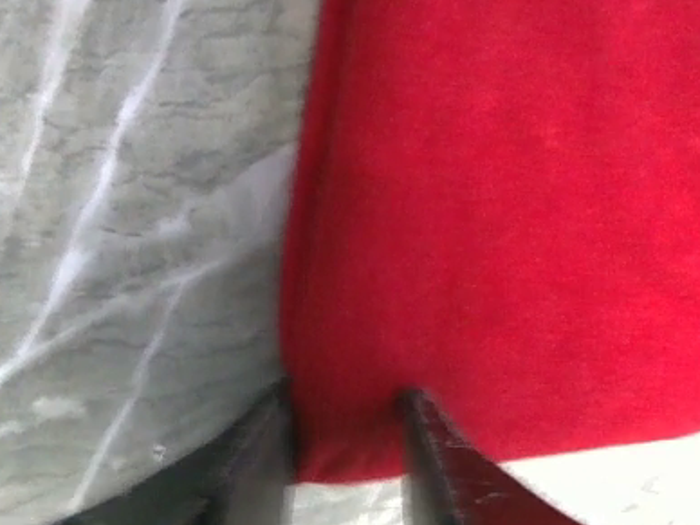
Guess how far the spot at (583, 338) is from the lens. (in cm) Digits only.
16.0
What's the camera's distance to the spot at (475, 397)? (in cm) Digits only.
15.9
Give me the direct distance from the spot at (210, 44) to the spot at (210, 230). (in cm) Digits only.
3.2
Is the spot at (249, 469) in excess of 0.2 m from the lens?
No
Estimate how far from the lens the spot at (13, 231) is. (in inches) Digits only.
4.4
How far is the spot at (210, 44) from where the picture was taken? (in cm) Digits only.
11.3
